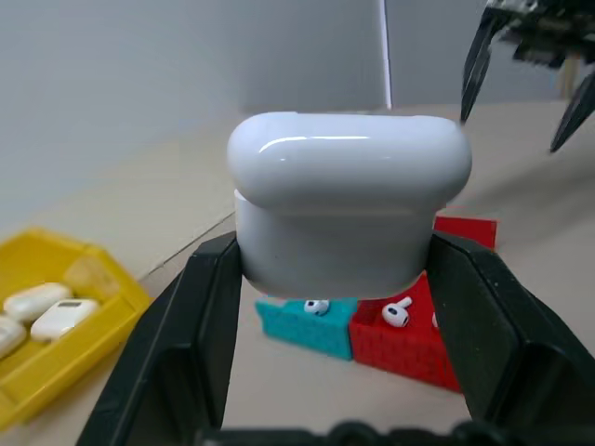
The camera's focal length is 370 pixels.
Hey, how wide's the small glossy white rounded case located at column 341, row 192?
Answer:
5 cm
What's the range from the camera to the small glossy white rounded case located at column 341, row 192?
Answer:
7 cm
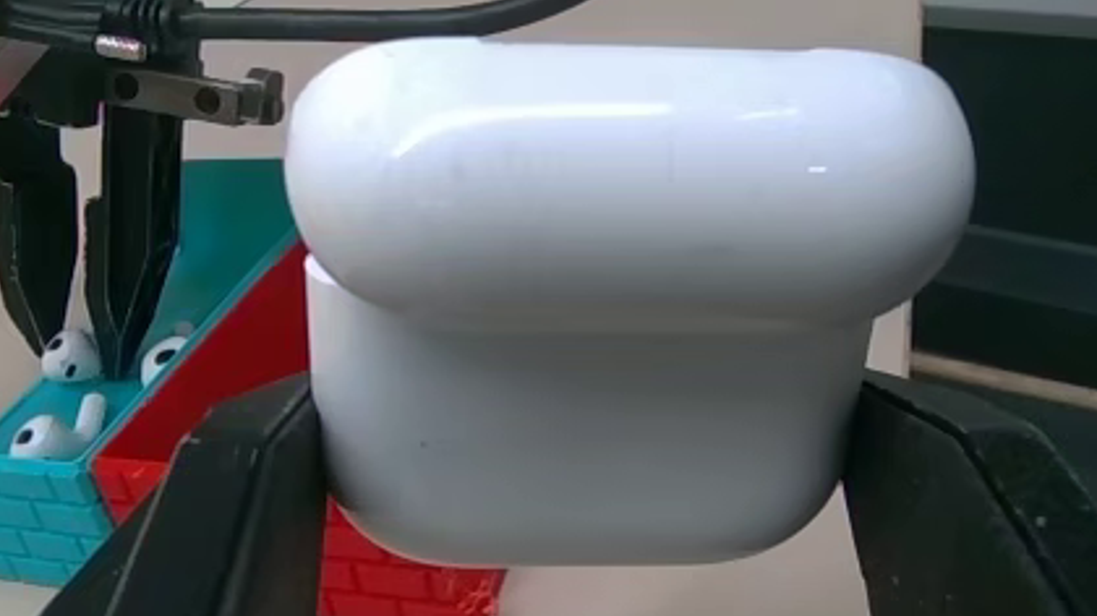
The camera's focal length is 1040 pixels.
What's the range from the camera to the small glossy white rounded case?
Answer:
7 cm
